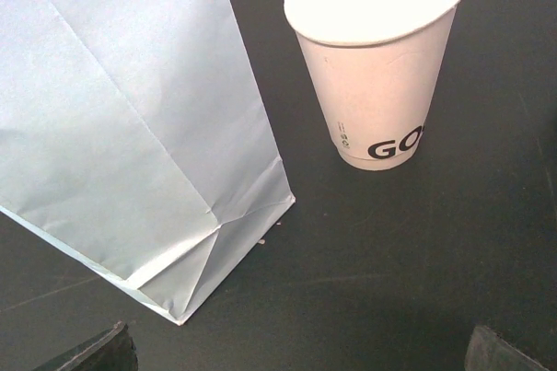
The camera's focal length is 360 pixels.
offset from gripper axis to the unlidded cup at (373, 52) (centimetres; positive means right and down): (+3.3, -7.0)
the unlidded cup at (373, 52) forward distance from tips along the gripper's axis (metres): 0.112
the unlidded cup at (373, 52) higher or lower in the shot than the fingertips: higher
